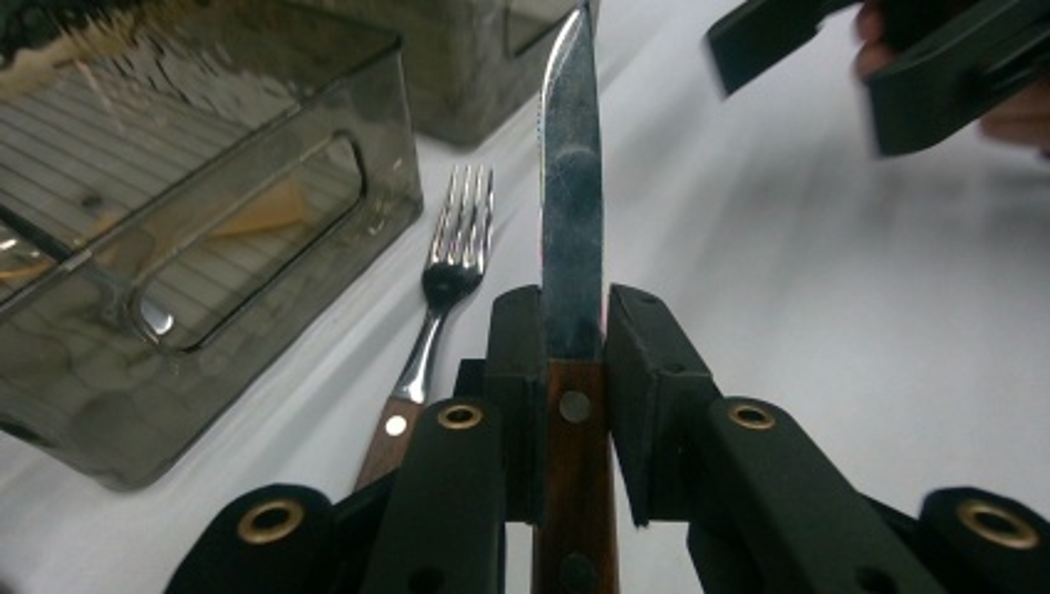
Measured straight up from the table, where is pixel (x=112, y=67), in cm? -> 0
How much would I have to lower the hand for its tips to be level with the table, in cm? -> 7
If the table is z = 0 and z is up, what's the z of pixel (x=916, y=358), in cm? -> 0
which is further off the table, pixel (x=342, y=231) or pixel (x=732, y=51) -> pixel (x=732, y=51)
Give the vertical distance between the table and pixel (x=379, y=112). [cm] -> 6
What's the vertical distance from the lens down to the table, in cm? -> 17
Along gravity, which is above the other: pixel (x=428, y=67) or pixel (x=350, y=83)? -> pixel (x=350, y=83)
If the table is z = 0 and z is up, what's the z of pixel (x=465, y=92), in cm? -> 3
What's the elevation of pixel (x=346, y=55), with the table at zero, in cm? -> 6
